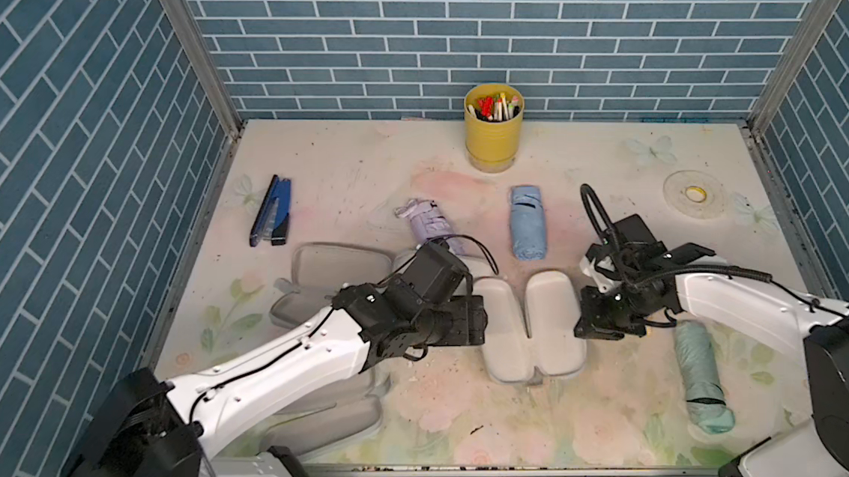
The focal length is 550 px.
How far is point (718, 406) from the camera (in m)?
0.820
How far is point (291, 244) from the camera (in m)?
1.033
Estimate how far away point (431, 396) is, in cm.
85.9
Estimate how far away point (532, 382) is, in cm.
84.4
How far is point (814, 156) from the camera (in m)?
1.083
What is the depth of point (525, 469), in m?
0.817
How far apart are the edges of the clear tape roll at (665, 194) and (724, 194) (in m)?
0.119
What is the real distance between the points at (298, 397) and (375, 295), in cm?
13.0
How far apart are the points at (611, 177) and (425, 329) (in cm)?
61.8
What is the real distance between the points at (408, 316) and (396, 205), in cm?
47.6
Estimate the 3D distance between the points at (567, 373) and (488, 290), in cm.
18.1
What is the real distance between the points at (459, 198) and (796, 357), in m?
0.698
